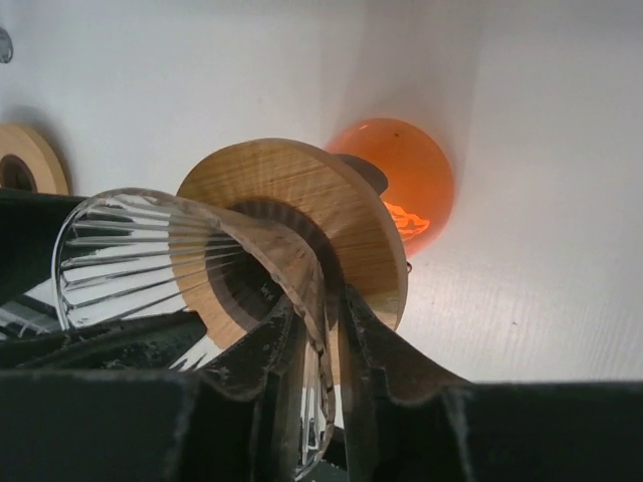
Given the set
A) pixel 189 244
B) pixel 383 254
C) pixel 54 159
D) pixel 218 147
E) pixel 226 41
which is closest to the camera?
pixel 383 254

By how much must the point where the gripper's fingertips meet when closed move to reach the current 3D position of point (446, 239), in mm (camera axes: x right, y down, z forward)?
(79, -18, 125)

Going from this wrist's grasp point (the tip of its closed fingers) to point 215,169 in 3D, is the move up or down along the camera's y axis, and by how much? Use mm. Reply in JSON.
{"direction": "up", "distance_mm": 42}

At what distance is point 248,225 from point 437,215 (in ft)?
0.519

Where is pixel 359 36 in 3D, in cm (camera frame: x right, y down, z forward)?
(2.3, -12.4, 26.1)

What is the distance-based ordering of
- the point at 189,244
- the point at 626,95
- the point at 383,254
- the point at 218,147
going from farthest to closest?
1. the point at 218,147
2. the point at 626,95
3. the point at 189,244
4. the point at 383,254

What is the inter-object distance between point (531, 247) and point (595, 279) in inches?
1.49

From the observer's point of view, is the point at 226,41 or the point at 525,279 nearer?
the point at 525,279

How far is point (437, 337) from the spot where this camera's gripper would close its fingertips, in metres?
0.176

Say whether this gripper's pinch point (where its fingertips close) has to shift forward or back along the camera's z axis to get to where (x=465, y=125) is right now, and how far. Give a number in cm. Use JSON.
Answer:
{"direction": "forward", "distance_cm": 9.9}

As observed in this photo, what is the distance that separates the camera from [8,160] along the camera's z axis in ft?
1.410

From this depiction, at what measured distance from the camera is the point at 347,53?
26.8 cm

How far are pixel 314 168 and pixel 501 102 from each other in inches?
5.97

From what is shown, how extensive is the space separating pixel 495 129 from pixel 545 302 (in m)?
0.108

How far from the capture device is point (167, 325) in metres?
0.139

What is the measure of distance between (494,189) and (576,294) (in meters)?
0.077

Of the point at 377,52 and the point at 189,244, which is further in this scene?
the point at 377,52

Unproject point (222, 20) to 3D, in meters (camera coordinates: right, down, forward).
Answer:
(-0.069, -0.153, 0.300)

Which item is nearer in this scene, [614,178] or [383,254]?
[383,254]

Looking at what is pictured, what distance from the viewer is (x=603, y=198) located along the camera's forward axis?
22.8 centimetres

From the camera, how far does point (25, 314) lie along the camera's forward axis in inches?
21.41

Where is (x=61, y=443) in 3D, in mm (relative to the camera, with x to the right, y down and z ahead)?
(-18, 14, 30)

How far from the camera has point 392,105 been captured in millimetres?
265

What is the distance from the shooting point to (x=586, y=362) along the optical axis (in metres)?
0.257

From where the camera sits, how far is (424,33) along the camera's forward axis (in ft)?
0.801

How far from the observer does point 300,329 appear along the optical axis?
4.50 inches

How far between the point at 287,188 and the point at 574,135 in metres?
0.171
